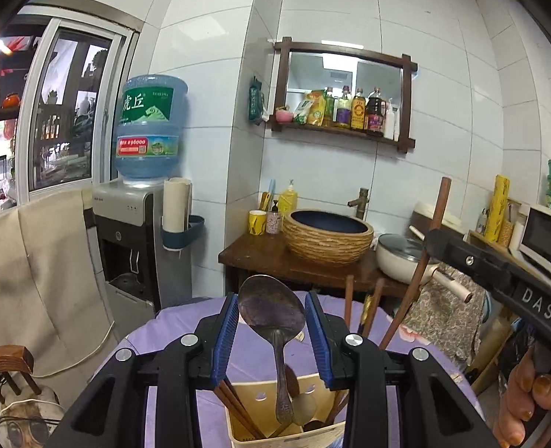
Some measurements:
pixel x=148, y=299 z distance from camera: 73 cm
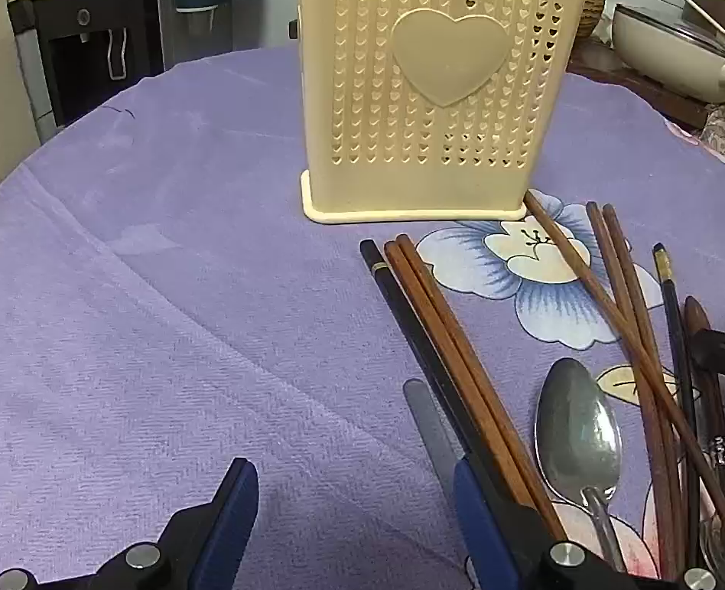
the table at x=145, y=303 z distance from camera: 20 cm
